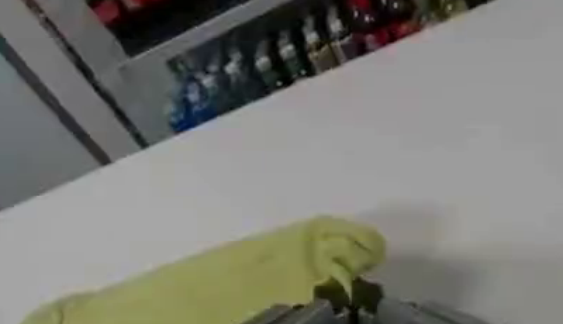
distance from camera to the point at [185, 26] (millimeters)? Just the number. 1212
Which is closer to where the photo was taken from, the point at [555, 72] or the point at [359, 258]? point at [359, 258]
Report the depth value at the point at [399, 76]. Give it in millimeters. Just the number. 413
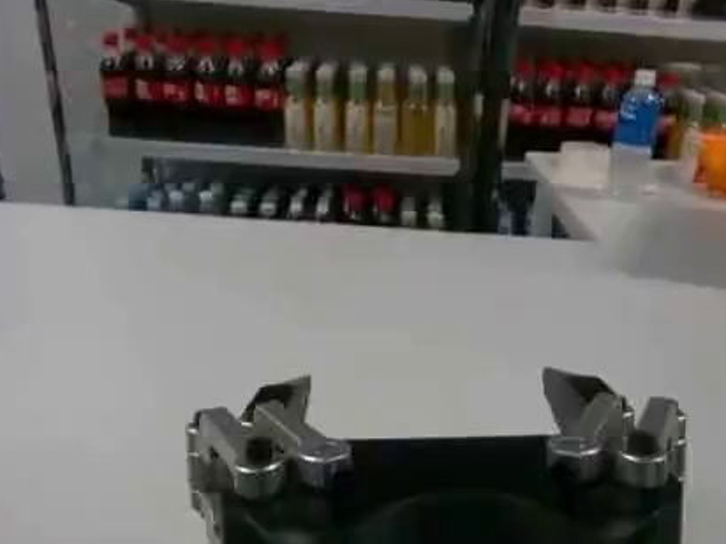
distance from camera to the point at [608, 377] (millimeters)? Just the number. 448
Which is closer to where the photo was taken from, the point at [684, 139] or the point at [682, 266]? point at [682, 266]
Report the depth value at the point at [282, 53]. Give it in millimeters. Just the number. 1435
